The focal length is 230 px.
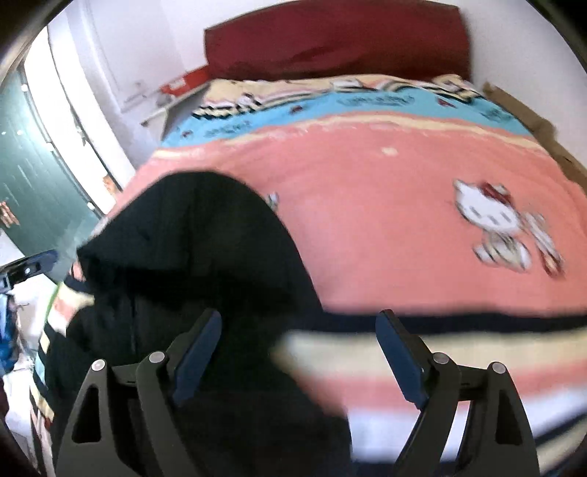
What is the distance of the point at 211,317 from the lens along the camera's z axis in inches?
3.92

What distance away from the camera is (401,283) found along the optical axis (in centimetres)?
25.9

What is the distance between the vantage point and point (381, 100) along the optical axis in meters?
0.632

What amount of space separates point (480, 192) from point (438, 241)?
0.587 ft

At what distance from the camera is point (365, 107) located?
1.996 feet

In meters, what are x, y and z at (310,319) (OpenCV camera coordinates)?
(0.014, 0.082, 0.260)

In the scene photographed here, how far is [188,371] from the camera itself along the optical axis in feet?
0.225

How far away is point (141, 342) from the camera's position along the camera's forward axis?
20.7 cm

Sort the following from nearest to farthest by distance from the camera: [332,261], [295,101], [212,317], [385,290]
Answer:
[212,317]
[385,290]
[332,261]
[295,101]

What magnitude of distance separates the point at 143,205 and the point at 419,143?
1.886 ft

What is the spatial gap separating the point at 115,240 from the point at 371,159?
1.583ft

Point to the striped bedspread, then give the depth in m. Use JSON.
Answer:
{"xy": [385, 228], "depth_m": 0.316}

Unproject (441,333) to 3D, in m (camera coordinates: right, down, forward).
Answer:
(0.161, 0.093, 0.205)

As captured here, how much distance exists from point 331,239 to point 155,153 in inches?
35.01

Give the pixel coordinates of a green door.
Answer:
(33, 176)

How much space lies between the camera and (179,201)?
0.910 feet

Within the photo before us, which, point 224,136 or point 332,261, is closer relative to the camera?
point 332,261

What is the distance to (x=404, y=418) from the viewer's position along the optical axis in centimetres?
16.4

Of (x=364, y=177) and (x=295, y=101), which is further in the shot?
(x=295, y=101)
